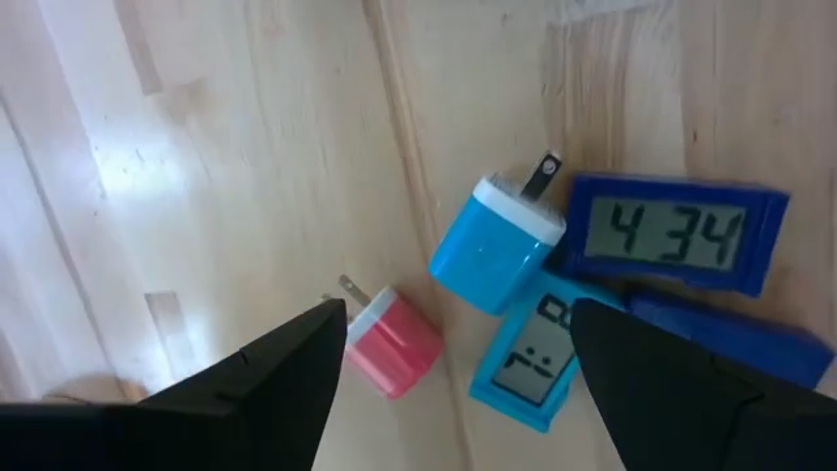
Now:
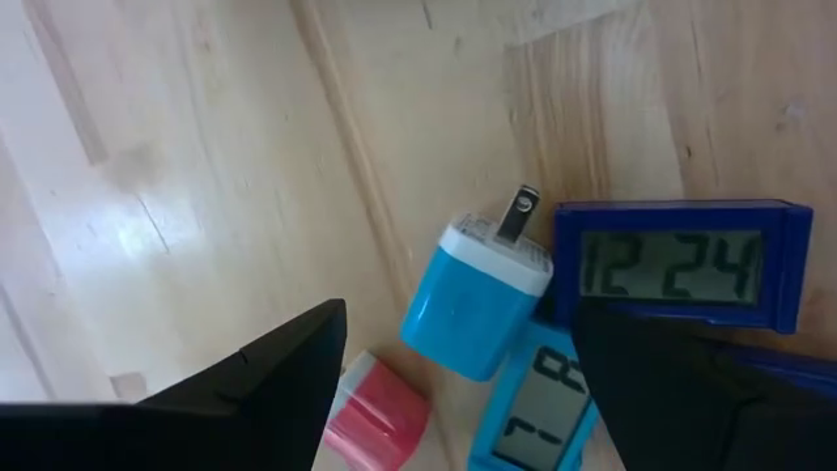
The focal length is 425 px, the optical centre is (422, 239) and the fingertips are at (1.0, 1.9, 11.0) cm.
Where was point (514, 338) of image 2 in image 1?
[525, 282]
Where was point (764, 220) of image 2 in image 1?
[748, 201]
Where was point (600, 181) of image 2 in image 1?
[615, 153]
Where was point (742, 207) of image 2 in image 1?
[732, 188]
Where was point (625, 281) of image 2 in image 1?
[625, 242]
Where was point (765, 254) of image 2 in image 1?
[745, 230]
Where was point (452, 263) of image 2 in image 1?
[482, 210]
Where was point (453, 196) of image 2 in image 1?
[484, 156]
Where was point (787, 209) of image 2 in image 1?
[769, 194]
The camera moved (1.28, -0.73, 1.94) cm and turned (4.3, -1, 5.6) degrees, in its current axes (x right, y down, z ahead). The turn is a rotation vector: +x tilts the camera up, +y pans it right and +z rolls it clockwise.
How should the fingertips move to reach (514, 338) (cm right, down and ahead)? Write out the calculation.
In image 1: (525, 282)
Lens distortion: small
With the camera's turn undone = (525, 282) rotated by (-4.3, 1, -5.6) degrees = (539, 304)
Disparity in y = 304 - 338 = -34 px
Pixels from centre = 304 - 239 = 65 px
Depth = (focal length · move down - pixels from centre · move ahead) / disparity = (425 · (-0.73) - 65 · 1.94) / (-34) = (-310.25 - 126.1) / (-34) = -436.35 / (-34) = 12.8 cm
Right of the camera = (x - centre x) · depth / focal length = (514 - 422) · 12.8 / 425 = 2.8 cm
Down from the camera = (y - centre y) · depth / focal length = (338 - 239) · 12.8 / 425 = 3.0 cm
Offset = (right, down, depth) - fingertips = (2.8, 3.0, 12.8) - (1.0, 1.9, 11.0) = (1.8, 1.1, 1.8) cm
If I closed now, would that point be between the fingertips? maybe
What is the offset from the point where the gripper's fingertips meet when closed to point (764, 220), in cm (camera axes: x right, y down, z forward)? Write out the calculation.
In image 1: (748, 201)
Lens distortion: small
With the camera's turn undone = (748, 201) rotated by (-4.3, 1, -5.6) degrees = (754, 200)
Disparity in y = 200 - 220 = -20 px
Pixels from centre = 200 - 239 = -39 px
Depth = (focal length · move down - pixels from centre · move ahead) / disparity = (425 · (-0.73) - (-39) · 1.94) / (-20) = (-310.25 - (-75.66)) / (-20) = -234.59 / (-20) = 11.7 cm
Right of the camera ≈ 9.6 cm
Down from the camera ≈ -0.5 cm
Offset = (right, down, depth) - fingertips = (9.6, -0.5, 11.7) - (1.0, 1.9, 11.0) = (8.6, -2.4, 0.7) cm
If I closed now, would that point be between the fingertips? no
